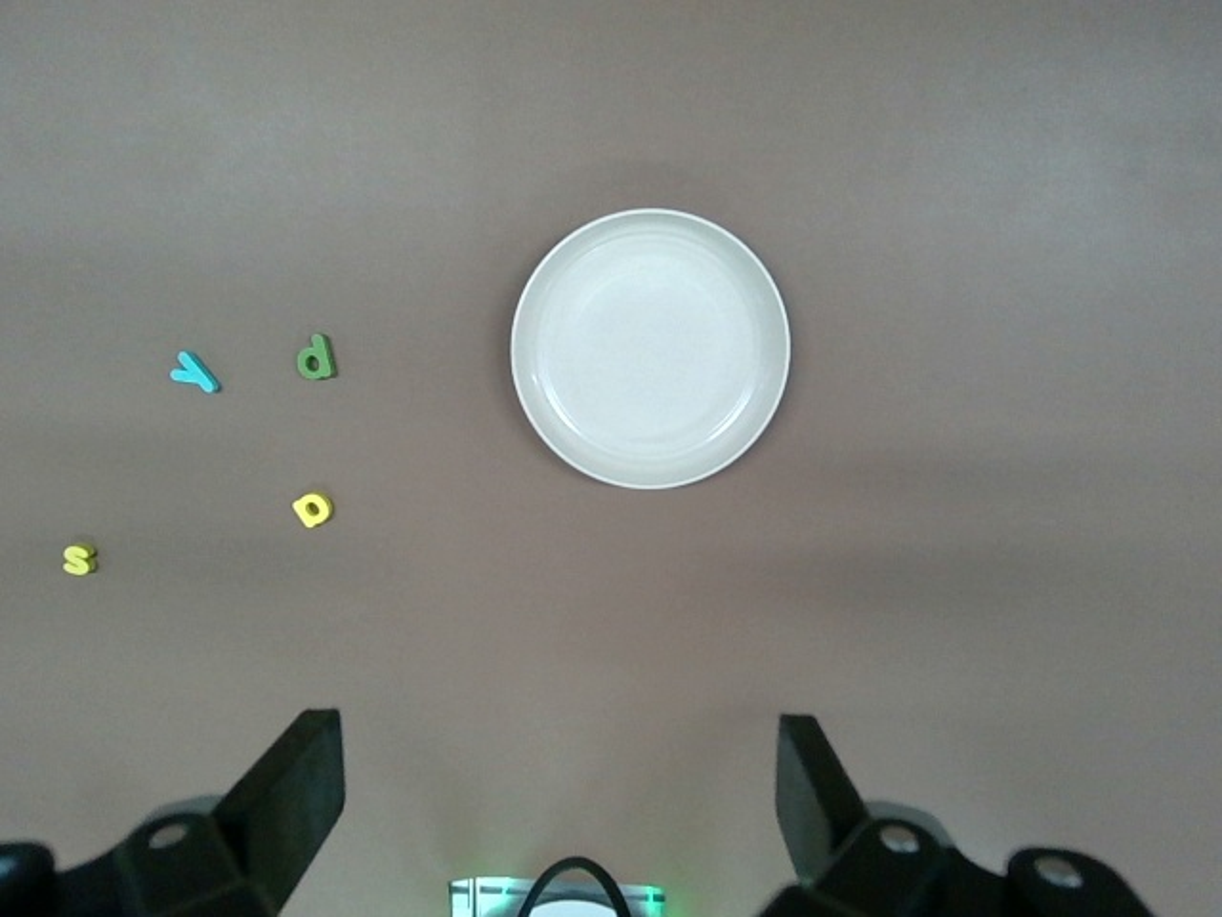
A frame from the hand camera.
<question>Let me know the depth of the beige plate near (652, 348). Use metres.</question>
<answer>0.543 m.</answer>
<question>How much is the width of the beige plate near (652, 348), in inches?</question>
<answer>7.9 in.</answer>
